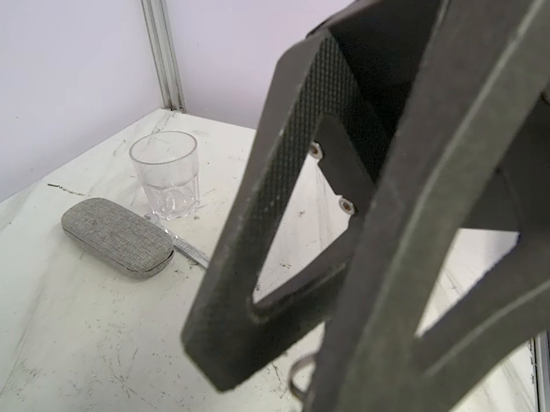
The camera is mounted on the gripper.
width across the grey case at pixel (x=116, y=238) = 61 millimeters
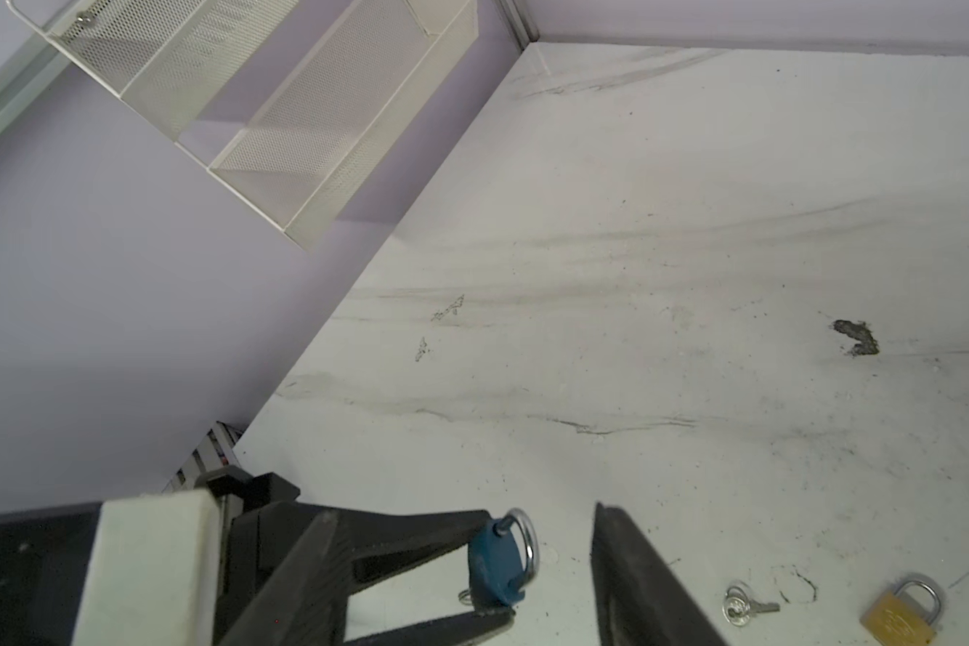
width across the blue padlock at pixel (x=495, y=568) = 25 millimeters
